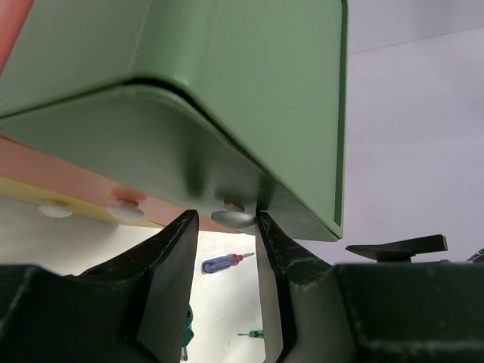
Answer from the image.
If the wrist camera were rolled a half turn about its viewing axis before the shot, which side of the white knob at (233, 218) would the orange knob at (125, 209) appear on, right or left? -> right
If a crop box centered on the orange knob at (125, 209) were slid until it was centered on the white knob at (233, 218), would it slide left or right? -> right
